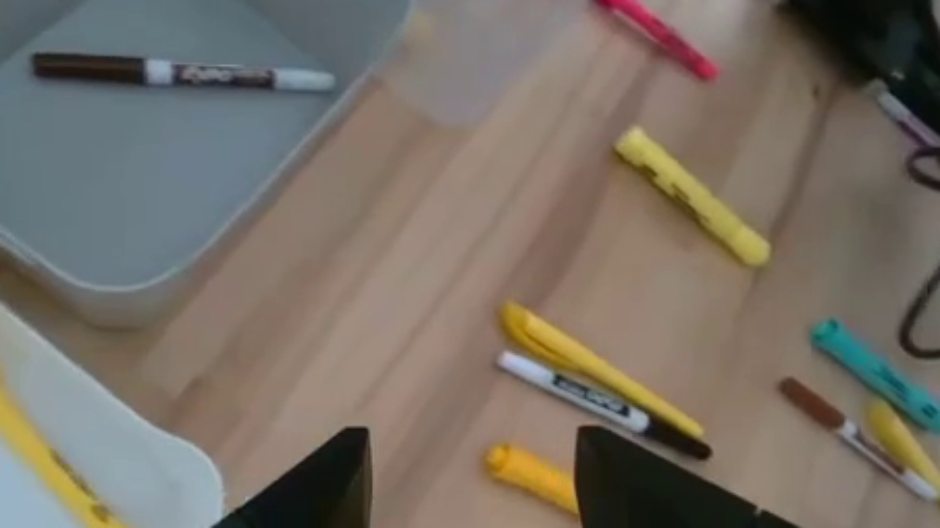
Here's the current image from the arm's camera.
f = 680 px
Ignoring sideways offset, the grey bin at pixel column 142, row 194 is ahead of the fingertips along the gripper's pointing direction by 21 centimetres.
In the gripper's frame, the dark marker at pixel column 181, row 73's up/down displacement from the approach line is 7 centimetres up.
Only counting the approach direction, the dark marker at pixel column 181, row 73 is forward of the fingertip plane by 24 centimetres.
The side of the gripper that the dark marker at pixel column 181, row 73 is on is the left.
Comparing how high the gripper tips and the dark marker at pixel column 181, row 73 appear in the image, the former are lower.
